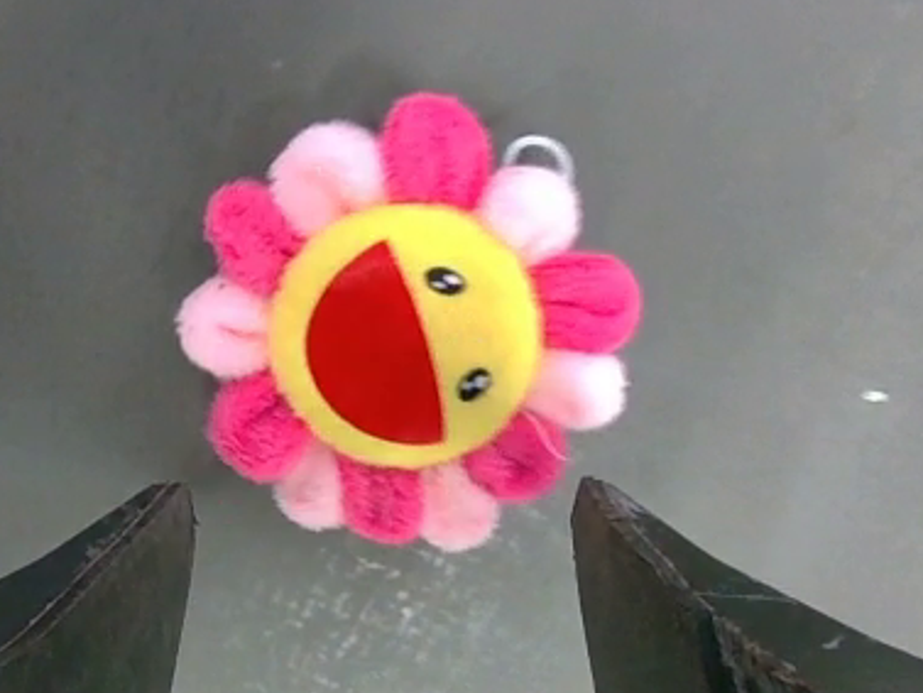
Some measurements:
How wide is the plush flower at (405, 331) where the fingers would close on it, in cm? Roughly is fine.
Best guess: 6 cm.
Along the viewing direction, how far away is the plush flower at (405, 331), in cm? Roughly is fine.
Maybe 14 cm.
